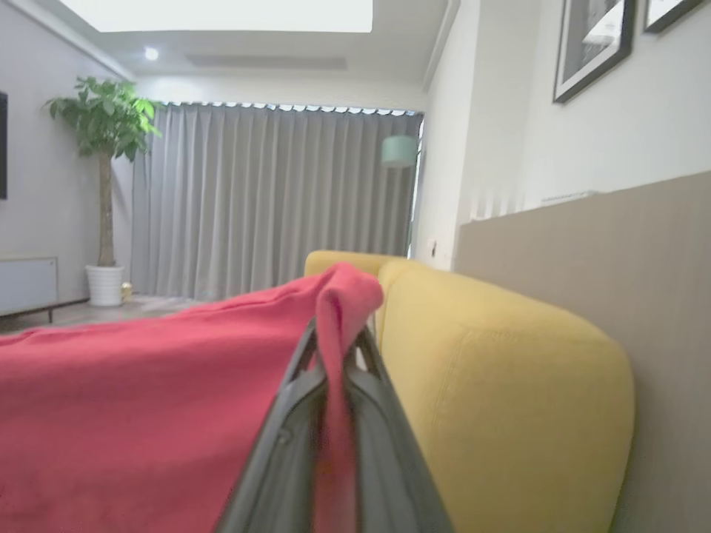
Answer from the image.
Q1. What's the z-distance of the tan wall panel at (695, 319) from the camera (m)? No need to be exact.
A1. 0.5 m.

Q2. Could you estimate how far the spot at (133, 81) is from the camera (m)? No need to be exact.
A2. 3.8 m.

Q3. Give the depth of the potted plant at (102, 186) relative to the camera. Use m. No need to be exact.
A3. 3.2 m.

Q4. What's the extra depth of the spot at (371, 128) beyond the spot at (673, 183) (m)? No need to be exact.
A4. 3.3 m.

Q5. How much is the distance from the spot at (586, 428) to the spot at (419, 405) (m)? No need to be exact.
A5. 0.2 m.

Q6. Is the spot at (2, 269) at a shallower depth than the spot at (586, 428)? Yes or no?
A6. No.

